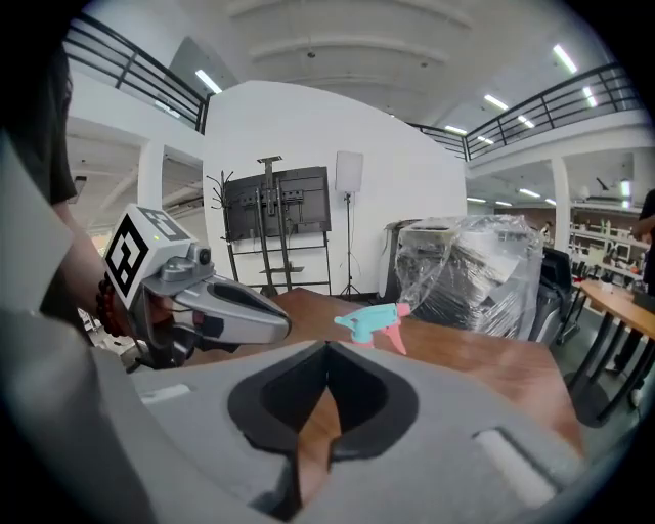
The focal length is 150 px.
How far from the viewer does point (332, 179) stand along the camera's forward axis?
5.016ft

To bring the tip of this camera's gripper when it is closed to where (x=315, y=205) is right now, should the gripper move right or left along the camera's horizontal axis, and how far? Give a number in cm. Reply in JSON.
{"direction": "left", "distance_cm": 12.5}

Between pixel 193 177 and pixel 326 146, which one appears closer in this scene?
pixel 326 146

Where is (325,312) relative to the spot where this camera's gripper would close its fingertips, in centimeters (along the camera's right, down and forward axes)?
(-0.4, 12.0, 40.7)

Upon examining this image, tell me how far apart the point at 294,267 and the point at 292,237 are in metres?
0.31

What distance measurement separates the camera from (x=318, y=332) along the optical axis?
16.26 inches

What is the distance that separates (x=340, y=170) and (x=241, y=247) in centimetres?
132.2

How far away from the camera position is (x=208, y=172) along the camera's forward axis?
1.59 m

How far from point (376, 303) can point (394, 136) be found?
2.05 m

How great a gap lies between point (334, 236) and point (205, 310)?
5.134 ft

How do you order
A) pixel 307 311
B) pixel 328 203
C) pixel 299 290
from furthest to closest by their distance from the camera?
1. pixel 328 203
2. pixel 299 290
3. pixel 307 311

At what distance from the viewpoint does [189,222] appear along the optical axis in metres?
3.07

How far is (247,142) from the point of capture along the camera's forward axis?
1.49 meters

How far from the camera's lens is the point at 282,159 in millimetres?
1507

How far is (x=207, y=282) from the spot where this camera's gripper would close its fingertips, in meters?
0.12

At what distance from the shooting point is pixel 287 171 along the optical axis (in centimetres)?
137.5

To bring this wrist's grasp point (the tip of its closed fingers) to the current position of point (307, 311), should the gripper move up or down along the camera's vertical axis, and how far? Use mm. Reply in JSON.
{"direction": "down", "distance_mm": 121}

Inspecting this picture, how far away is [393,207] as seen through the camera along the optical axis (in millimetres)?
1626

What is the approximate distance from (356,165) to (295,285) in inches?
54.57

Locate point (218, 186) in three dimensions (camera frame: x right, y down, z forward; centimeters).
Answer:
(-149.9, -102.1, 170.9)

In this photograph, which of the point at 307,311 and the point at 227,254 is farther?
the point at 227,254

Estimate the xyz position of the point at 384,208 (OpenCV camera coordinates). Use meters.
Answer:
(0.612, -0.601, 1.618)

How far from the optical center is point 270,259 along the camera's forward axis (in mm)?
1612

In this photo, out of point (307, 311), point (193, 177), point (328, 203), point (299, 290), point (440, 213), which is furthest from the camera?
point (193, 177)

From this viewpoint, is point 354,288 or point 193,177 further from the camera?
point 193,177

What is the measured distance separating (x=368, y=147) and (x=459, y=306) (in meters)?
1.81

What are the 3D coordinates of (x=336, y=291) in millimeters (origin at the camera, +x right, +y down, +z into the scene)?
(79, 336, 1768)
